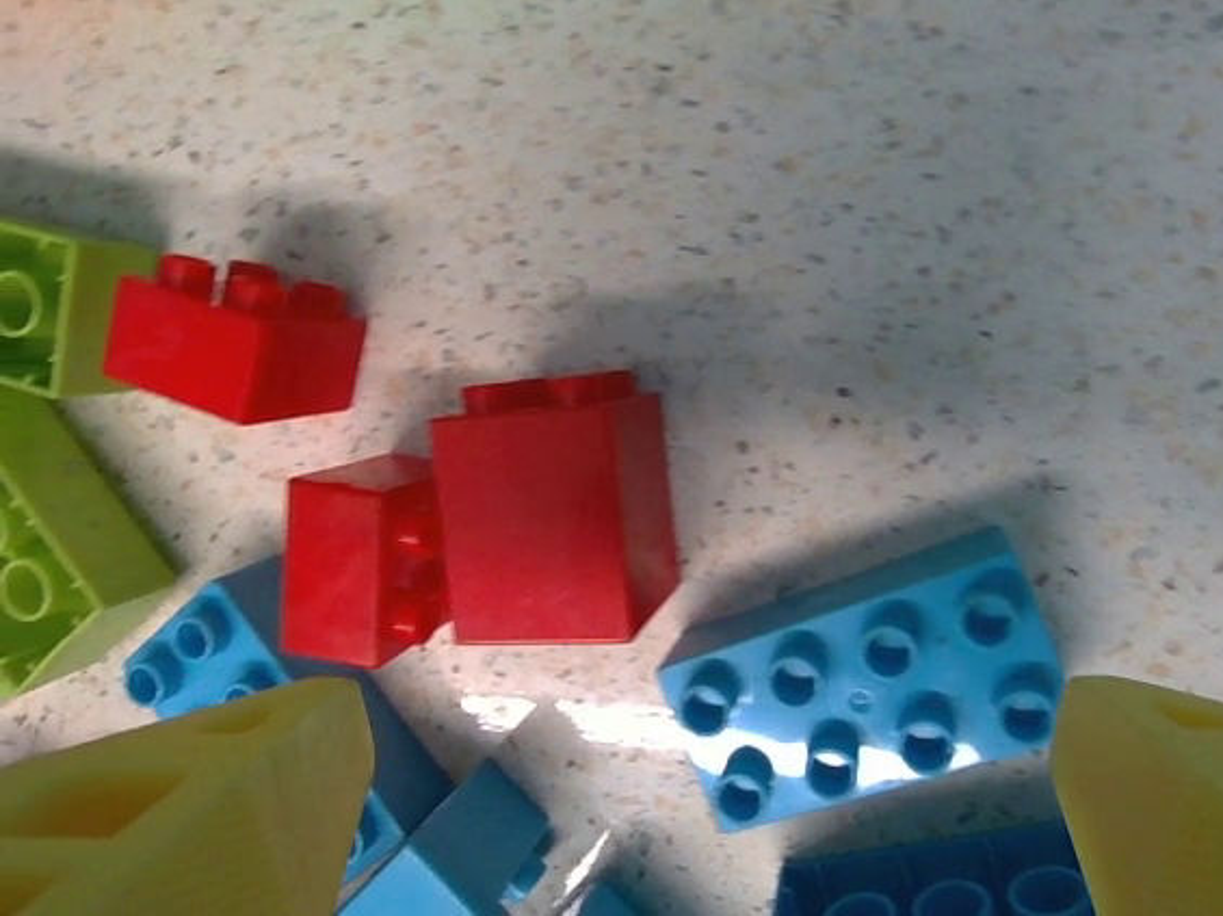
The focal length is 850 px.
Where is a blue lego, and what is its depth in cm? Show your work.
Pixel: (866, 678)
Opposite edges: (691, 754), (1048, 627)
Apparent size = √((1048 − 691)² + (754 − 627)²) = 379 px
True size ≈ 6.3 cm
Depth = focal length × true size ÷ apparent size = 850 × 6.3 ÷ 379 = 14.1 cm
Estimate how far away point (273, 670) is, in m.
0.165
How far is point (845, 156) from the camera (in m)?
0.151
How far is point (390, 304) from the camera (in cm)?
17.3
